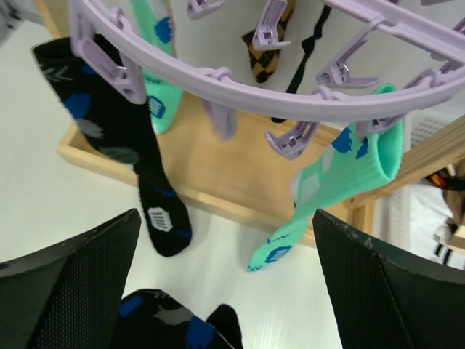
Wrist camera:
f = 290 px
(1) In a nearest-first ordering of the mint sock at (165, 94) and the black sock at (139, 329) by distance from the camera, would placing the black sock at (139, 329) first be correct or wrong?
Solution: correct
(2) To slide the black sock at (139, 329) toward the centre of the photo, which side of it should you push on, left or right?
Solution: left
(3) Is the gripper's left side, from the camera's view, the side facing the black sock at (139, 329)?
Solution: yes
